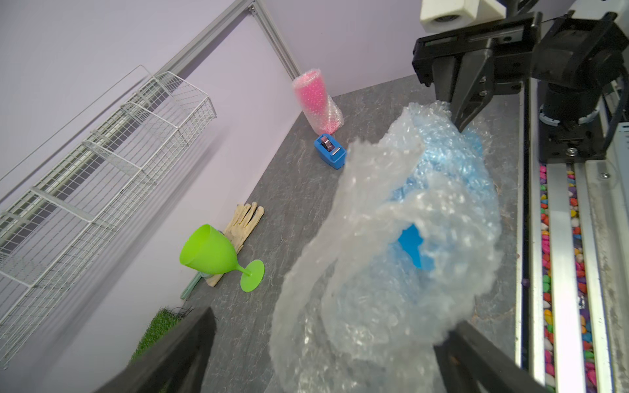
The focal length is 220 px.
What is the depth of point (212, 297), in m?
0.58
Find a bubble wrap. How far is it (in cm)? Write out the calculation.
Position in the image: (322, 112)
Endpoints: (303, 111), (330, 97)
Apparent span = √((330 − 303)² + (111 − 97)²) = 30 px
True span ≈ 9.3 cm
Depth = focal length × true span ÷ apparent span = 220 × 9.3 ÷ 30 = 68.2 cm
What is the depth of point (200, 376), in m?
0.09
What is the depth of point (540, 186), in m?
0.34
